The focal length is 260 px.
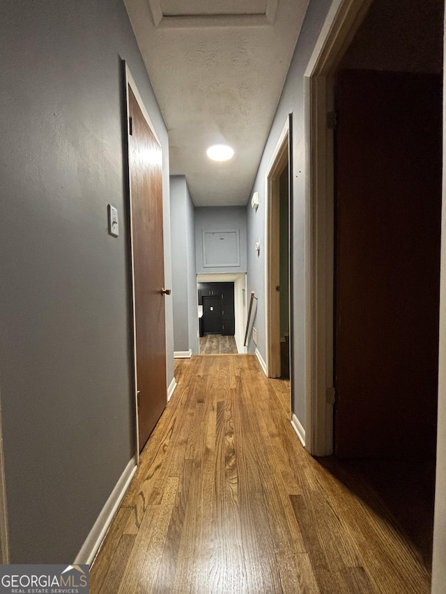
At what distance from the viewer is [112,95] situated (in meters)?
1.12

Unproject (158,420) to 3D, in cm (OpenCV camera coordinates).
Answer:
(-43, 83, 172)

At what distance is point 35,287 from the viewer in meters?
0.64

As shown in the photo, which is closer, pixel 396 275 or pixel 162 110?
pixel 396 275

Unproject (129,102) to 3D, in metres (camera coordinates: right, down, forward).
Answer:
(-0.48, -0.99, 1.30)

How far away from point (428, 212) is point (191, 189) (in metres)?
3.25

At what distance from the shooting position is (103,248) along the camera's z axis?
3.32 ft

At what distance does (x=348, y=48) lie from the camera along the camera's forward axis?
115cm

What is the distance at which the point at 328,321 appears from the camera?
51.3 inches

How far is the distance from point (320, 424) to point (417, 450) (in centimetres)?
49

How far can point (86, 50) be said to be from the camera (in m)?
0.90

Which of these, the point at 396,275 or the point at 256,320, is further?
the point at 256,320

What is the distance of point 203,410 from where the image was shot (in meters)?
1.86

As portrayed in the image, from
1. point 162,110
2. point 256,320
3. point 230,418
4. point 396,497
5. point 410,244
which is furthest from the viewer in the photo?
point 256,320

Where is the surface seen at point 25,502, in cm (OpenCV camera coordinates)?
(-46, 47, 59)

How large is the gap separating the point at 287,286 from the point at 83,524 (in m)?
2.60

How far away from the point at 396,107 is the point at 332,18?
49 cm

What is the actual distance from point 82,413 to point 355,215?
4.63ft

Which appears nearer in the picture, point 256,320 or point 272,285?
point 272,285

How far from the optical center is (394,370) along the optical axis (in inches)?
50.3

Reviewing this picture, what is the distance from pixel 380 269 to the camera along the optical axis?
4.13ft

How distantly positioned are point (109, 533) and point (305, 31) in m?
2.45

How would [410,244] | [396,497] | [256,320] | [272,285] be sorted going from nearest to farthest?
[396,497]
[410,244]
[272,285]
[256,320]
